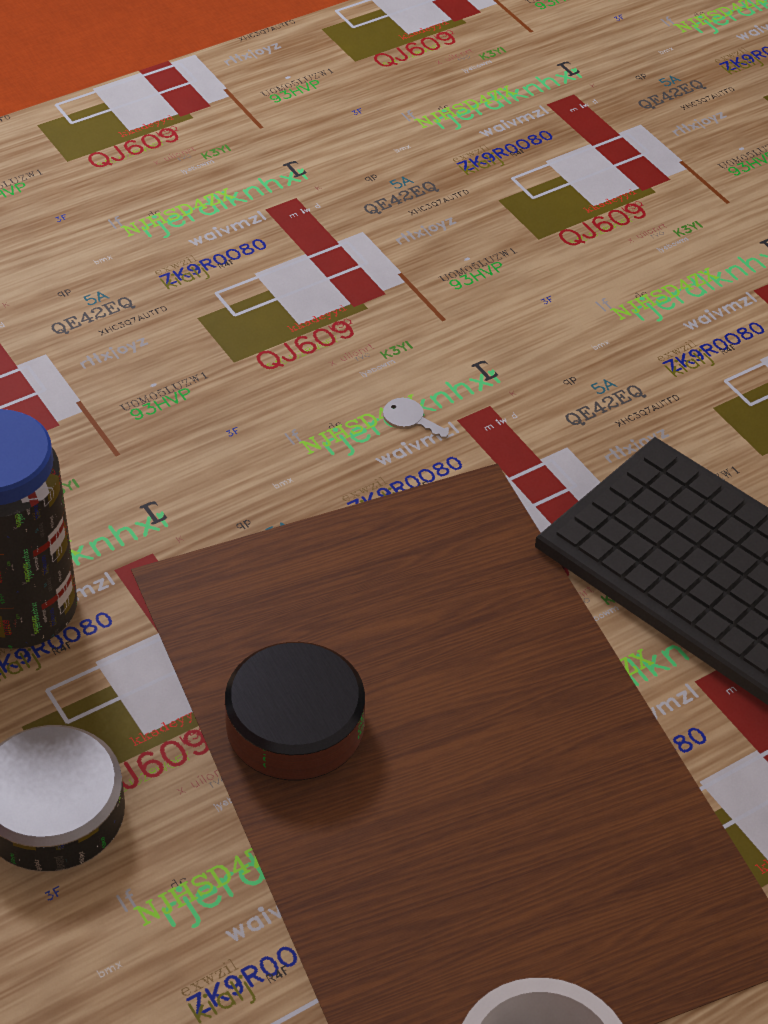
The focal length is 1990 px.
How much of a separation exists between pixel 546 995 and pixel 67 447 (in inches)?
21.23

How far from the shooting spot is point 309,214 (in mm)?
1562

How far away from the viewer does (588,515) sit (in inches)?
52.40

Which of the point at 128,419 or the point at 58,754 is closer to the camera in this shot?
the point at 58,754

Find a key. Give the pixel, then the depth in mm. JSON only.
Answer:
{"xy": [409, 416], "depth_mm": 1411}

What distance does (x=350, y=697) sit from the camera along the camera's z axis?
120.2 cm

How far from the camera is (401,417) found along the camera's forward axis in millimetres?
1410

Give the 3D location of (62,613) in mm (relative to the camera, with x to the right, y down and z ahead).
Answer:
(-203, 64, 1259)

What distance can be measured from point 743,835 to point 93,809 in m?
0.38

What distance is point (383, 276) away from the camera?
4.972ft

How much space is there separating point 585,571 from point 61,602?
339 millimetres

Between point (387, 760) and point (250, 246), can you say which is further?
point (250, 246)

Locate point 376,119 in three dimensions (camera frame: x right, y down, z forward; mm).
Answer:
(-6, -324, 1647)

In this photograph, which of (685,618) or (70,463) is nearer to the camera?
(685,618)

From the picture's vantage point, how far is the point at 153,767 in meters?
1.21

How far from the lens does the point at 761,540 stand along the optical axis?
1.32 m

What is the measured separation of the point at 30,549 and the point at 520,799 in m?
0.33

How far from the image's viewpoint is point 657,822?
1.19 meters
